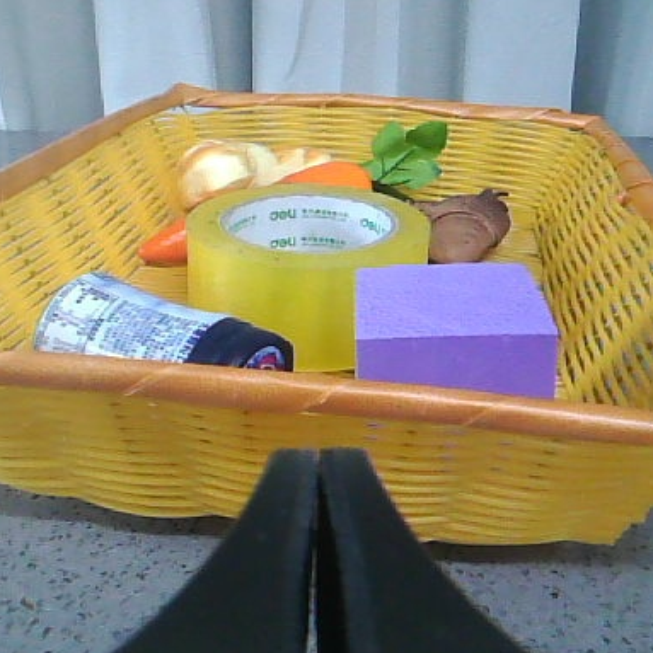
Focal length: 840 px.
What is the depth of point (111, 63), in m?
0.727
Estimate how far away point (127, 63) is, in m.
0.725
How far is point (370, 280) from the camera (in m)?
0.294
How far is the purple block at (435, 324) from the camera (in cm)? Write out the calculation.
True size ≈ 6.1 cm
Edge pixels: (357, 319), (556, 332)
Apparent size = √((556 − 357)² + (332 − 319)²) = 199 px
Depth = focal length × true size / apparent size = 840 × 6.1 / 199 = 25.7 cm
